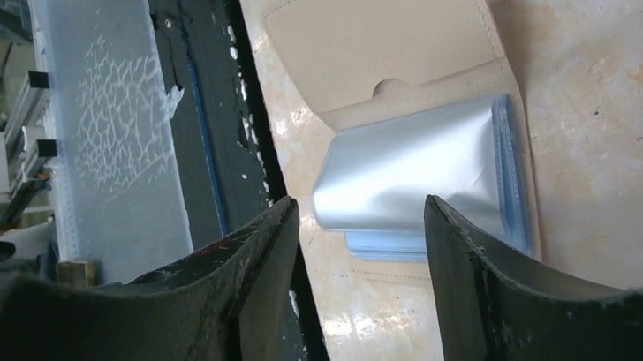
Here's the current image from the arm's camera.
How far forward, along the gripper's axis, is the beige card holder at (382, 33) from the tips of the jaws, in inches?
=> 2.7
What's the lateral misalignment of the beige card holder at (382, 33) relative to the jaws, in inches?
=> right: 0.4
